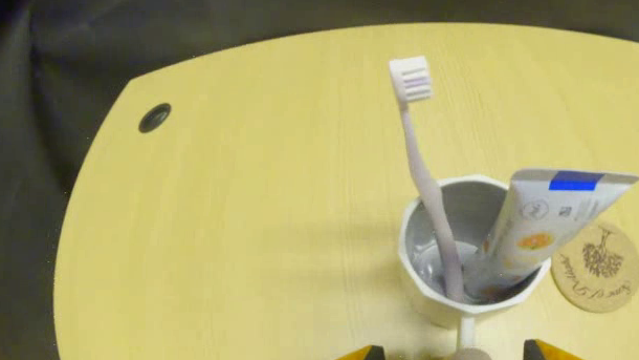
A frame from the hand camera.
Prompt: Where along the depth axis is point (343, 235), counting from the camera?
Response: Around 0.286m.

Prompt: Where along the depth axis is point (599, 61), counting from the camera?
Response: Around 0.359m.

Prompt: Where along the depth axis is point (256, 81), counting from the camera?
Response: Around 0.454m.

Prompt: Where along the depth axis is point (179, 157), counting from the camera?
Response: Around 0.398m.

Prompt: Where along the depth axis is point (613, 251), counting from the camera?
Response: Around 0.205m.

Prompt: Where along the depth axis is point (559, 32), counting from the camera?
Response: Around 0.419m.

